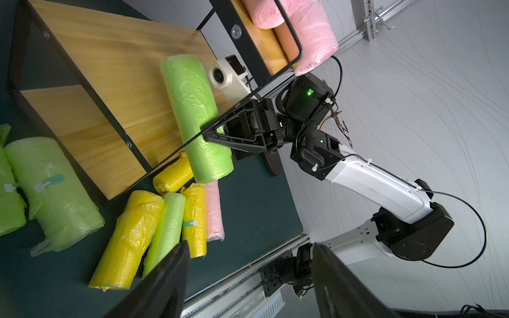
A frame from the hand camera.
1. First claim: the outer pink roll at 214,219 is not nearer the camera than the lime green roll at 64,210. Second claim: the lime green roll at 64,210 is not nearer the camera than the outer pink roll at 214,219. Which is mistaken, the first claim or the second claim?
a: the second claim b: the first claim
a
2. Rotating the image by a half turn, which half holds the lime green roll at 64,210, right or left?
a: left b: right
b
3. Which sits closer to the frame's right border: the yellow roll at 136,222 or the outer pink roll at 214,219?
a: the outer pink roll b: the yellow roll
a
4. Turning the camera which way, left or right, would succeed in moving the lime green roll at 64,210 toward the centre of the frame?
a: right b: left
b
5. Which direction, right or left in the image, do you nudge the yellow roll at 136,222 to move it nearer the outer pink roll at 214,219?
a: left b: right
b
